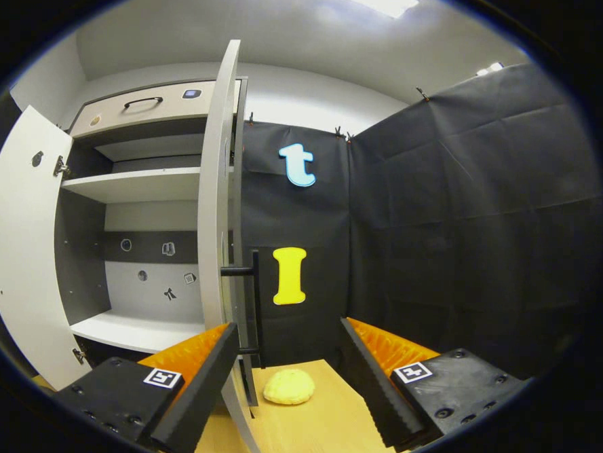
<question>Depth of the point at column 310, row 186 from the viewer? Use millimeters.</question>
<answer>1198 mm</answer>
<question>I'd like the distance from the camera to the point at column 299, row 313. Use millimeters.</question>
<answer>1093 mm</answer>
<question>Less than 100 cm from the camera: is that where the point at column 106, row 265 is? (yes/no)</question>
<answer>yes</answer>
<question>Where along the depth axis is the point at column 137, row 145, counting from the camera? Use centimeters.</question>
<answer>48.1 cm</answer>
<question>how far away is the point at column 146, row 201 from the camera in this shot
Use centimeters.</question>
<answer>56.9 cm</answer>
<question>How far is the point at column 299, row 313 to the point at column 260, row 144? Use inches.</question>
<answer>42.8 in</answer>
